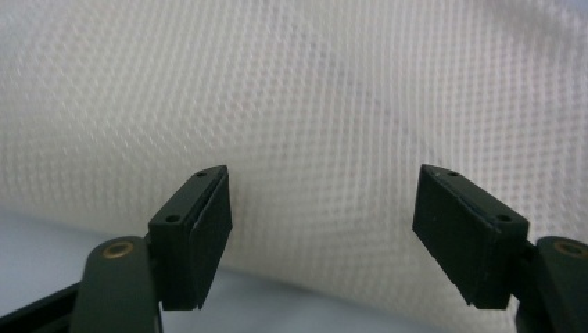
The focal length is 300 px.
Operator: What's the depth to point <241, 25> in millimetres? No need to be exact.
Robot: 159 mm
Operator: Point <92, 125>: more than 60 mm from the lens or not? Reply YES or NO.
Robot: YES
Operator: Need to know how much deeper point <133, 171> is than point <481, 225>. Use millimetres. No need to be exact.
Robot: 72 mm
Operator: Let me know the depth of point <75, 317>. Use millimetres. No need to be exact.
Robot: 50 mm
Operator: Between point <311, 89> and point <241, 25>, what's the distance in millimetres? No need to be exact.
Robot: 51 mm
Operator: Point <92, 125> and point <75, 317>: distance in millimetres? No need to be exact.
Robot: 121 mm
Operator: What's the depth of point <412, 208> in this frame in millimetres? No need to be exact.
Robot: 141 mm
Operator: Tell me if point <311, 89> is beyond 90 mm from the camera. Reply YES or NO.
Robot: YES
